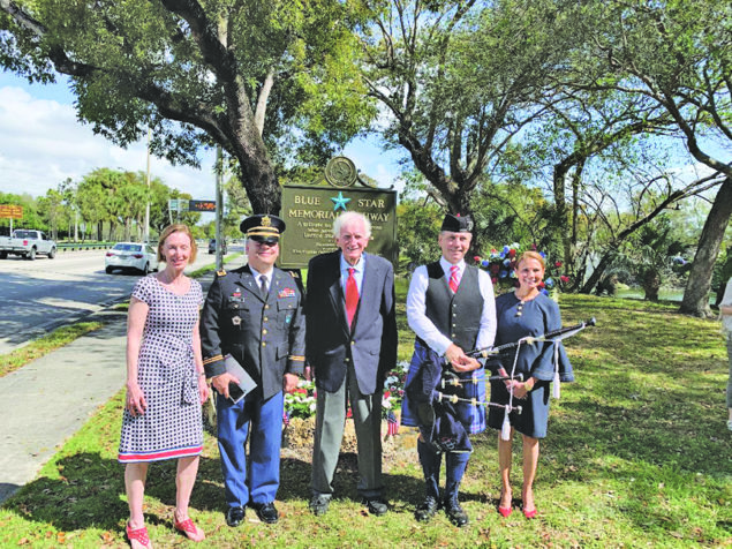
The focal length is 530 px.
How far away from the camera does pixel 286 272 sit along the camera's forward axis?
3721 millimetres

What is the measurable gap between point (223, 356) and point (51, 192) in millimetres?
70056

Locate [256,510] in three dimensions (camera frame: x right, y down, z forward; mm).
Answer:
(-757, 1629, 3629)

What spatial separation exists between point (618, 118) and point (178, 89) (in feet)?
36.0

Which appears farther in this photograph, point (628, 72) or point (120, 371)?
point (628, 72)

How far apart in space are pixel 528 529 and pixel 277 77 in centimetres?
1173

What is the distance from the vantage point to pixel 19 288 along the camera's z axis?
16.8m

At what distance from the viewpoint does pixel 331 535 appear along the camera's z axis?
3.41m

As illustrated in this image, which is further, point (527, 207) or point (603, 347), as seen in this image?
point (527, 207)

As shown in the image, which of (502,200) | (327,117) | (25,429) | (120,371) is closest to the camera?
(25,429)

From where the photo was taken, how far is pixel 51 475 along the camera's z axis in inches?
164

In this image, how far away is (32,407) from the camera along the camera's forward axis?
5.84 metres

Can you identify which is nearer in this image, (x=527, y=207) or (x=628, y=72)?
(x=628, y=72)

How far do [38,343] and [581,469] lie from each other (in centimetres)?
893

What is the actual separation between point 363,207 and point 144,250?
2251 centimetres

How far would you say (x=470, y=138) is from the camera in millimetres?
15891

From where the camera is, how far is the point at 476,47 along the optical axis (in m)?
12.1

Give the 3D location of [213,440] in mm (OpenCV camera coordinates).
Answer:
(-1457, 1584, 5027)

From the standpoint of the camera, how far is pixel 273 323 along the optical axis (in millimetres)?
3494

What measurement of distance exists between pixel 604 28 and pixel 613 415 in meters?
8.18

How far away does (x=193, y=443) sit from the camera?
3205mm

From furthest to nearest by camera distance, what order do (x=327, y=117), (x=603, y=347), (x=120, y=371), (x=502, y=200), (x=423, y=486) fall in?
(x=502, y=200) > (x=327, y=117) > (x=603, y=347) > (x=120, y=371) > (x=423, y=486)

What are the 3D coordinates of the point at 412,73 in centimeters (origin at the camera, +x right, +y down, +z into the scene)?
(122, -532, 1390)
